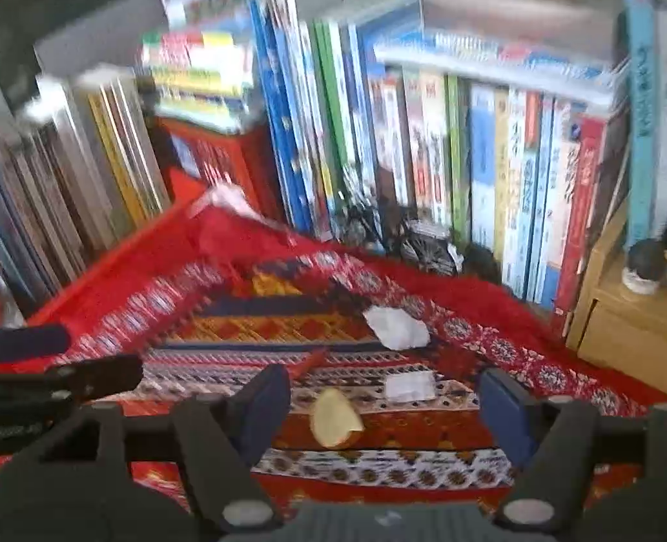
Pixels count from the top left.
Operator: Report the depth value at the cloth at column 137, row 299. (Unit: cm) Round it.
Robot: 52 centimeters
Operator: Report the depth value at the spot at column 308, row 416. (Unit: cm) Round it.
Robot: 40 centimeters
Operator: Report the depth value at the spot at column 350, row 168. (Unit: cm) Round it.
Robot: 49 centimeters
Operator: Report the depth value at the spot at column 541, row 191. (Unit: cm) Round it.
Robot: 37 centimeters
Operator: Report the depth value at the spot at column 608, row 101. (Unit: cm) Round it.
Robot: 26 centimeters
Operator: Report the depth value at the spot at column 44, row 51. (Unit: cm) Round it.
Robot: 60 centimeters
Operator: The spot at column 100, row 84 is how far from the camera (cm)? Round it.
Robot: 56 centimeters
Operator: Can you tell if the spot at column 590, row 218 is more than 21 centimeters away from the camera? Write 1 for yes and 0 for no.
Robot: 1
